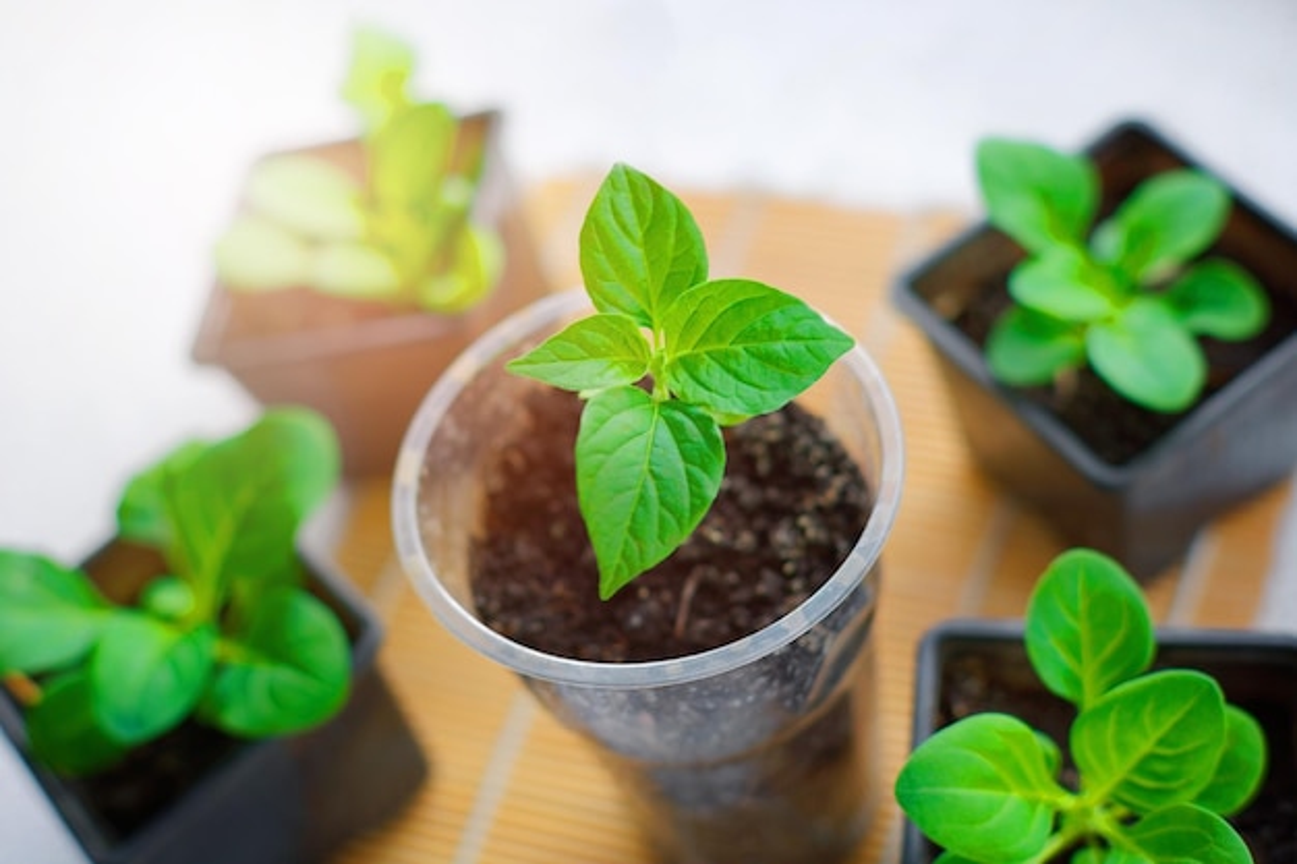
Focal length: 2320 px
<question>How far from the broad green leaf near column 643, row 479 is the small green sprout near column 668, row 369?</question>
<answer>2.1 centimeters.</answer>
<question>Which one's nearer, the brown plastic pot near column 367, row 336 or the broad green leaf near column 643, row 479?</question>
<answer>The broad green leaf.</answer>
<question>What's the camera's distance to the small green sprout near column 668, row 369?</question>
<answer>32.2 centimeters.</answer>
